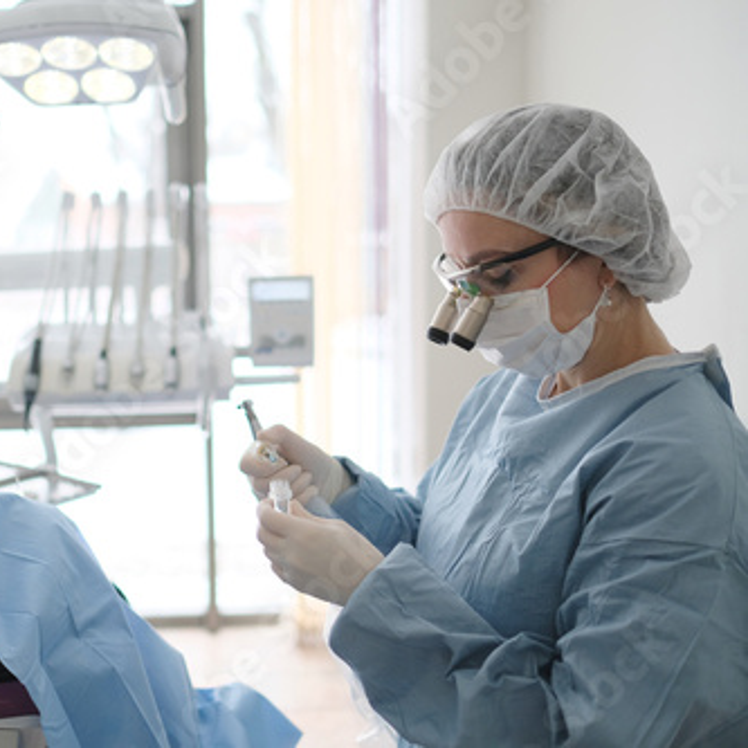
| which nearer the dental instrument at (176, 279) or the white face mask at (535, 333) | The white face mask. |
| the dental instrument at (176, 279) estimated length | 0.31 meters. |
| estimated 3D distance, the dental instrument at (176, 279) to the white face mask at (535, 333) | 0.83 meters. |
